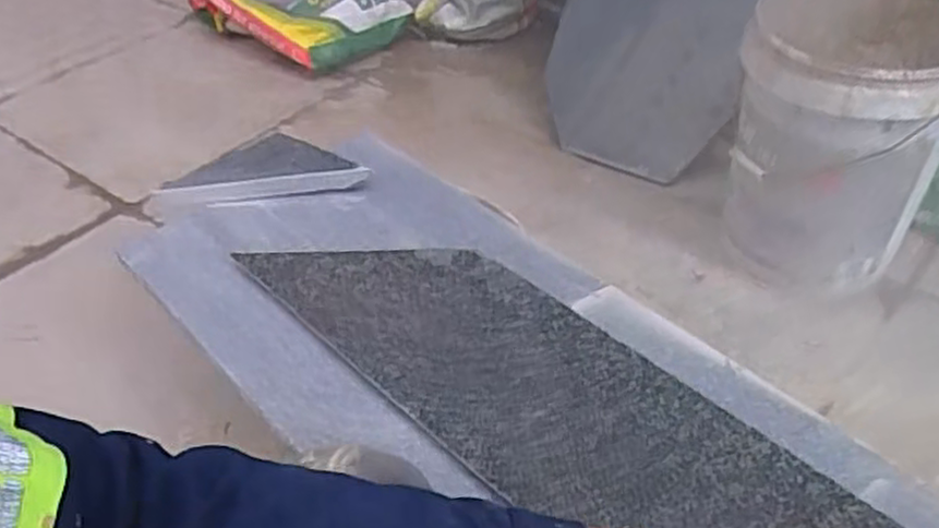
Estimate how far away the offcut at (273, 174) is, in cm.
87.4
